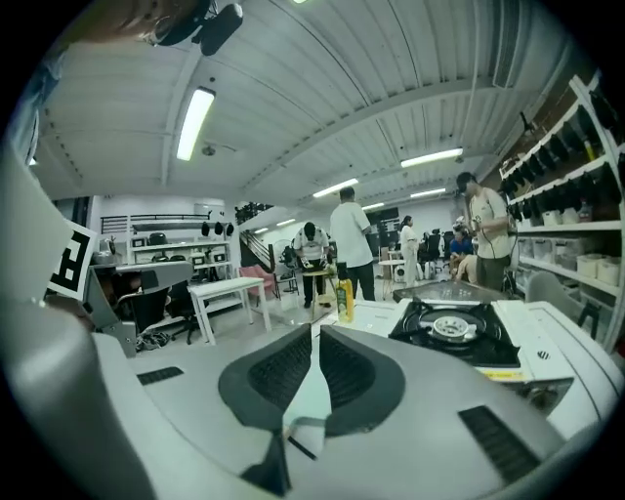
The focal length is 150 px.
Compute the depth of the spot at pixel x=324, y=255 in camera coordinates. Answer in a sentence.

From the lens, the spot at pixel x=324, y=255 is about 2.44 m away.

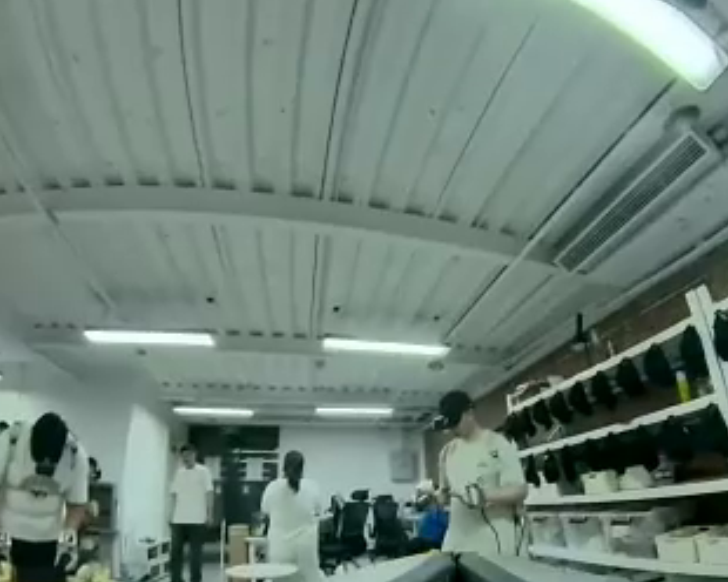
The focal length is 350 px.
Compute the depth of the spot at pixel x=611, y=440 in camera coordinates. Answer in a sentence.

From the lens, the spot at pixel x=611, y=440 is about 1.75 m away.

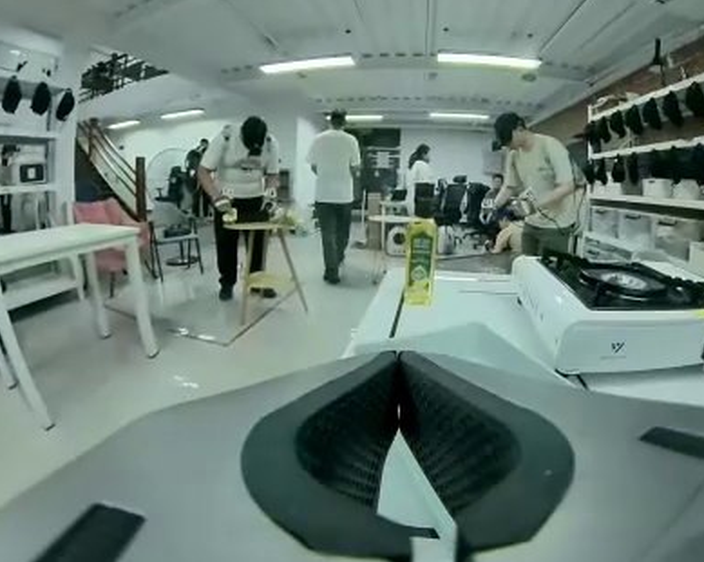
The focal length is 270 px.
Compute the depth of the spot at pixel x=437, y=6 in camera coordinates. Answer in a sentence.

From the lens, the spot at pixel x=437, y=6 is about 1.82 m away.

